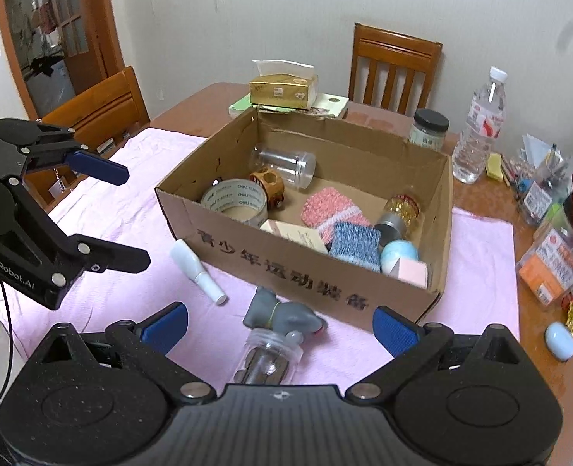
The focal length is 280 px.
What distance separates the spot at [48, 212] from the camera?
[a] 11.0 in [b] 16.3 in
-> [b] 16.3 in
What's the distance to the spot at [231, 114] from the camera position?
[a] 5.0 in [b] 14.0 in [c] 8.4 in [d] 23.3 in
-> [d] 23.3 in
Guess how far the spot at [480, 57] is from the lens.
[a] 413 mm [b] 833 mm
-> [b] 833 mm
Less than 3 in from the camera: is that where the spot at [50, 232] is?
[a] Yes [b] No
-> [b] No
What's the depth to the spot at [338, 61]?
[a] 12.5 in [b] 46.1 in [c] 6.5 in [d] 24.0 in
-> [b] 46.1 in
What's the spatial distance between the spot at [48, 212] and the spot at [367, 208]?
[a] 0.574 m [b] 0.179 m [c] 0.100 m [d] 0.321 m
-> [a] 0.574 m
